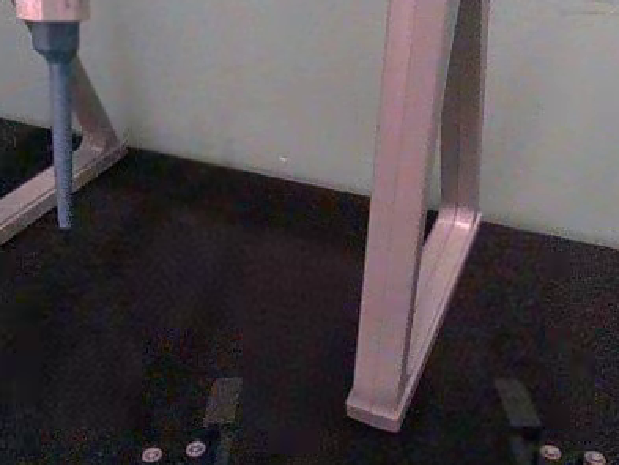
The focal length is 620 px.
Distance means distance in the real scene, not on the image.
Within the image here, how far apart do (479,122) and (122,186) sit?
26.4 cm

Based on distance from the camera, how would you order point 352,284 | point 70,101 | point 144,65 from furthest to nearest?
point 144,65, point 352,284, point 70,101

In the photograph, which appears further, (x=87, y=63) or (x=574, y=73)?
(x=87, y=63)

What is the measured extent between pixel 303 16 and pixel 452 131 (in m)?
0.125

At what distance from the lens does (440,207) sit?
1.346 ft

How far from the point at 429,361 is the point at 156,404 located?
0.134 m

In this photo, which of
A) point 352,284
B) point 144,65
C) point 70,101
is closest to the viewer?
point 70,101

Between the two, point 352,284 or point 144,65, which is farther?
point 144,65

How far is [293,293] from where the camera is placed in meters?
0.356

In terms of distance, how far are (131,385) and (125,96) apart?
0.256m

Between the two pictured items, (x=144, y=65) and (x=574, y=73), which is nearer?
(x=574, y=73)

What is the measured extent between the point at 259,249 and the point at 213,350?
0.084 m

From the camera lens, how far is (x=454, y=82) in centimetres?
31.0

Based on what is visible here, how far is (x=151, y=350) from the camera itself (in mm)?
329

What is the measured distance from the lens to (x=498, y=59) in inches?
13.57

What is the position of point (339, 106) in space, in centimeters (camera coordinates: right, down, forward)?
(2.0, -8.4, 41.0)

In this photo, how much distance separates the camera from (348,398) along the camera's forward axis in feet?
0.944

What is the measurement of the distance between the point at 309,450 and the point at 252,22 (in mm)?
266

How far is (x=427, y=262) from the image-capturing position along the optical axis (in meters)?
0.355

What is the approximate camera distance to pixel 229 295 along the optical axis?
35.8 cm

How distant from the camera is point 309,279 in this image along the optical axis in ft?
1.198

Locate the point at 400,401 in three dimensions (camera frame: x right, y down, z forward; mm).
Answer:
(42, 76, 284)

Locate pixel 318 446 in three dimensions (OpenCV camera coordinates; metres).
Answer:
(0.004, 0.094, 0.278)
